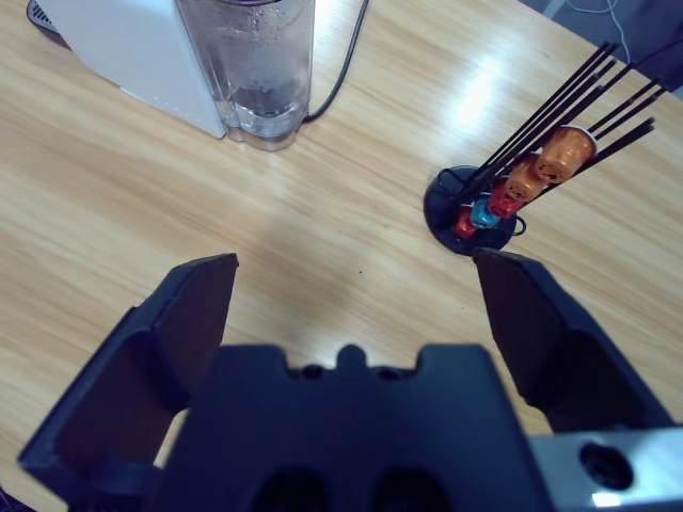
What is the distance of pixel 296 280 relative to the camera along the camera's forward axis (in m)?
0.329

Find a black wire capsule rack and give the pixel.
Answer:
(480, 208)

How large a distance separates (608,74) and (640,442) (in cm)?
62.2

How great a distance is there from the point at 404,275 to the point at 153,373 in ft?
0.967

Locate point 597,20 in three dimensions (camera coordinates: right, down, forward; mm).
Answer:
(1307, -1327, 1608)

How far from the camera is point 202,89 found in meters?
0.274

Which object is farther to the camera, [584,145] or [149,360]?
[584,145]

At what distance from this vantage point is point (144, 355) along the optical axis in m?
0.071

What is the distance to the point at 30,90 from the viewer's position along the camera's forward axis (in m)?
0.329

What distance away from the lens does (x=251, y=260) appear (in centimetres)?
32.7

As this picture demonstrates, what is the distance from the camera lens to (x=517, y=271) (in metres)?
0.092

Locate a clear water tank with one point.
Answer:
[251, 69]

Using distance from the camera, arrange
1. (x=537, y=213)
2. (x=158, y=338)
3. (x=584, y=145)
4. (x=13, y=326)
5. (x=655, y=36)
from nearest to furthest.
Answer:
1. (x=158, y=338)
2. (x=584, y=145)
3. (x=13, y=326)
4. (x=537, y=213)
5. (x=655, y=36)

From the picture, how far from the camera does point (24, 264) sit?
0.964 feet

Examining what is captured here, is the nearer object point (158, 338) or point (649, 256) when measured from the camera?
point (158, 338)

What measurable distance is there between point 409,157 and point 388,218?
8.3 cm

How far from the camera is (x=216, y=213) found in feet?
1.087

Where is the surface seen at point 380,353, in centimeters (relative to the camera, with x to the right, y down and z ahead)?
(3.1, 8.5, 32.6)

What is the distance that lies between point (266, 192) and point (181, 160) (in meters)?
0.095
